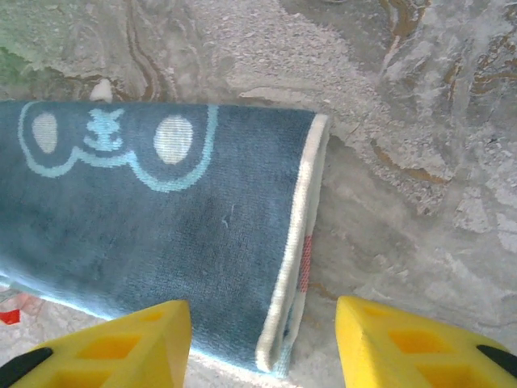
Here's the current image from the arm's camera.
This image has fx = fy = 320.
Along the tool's pointing axis, how far past the tip is the towel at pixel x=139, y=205? Measure in cm. Answer: about 9.2 centimeters
Tell me if the tool tip is pointed at the towel with no more than 5 centimeters of miss. Answer: no
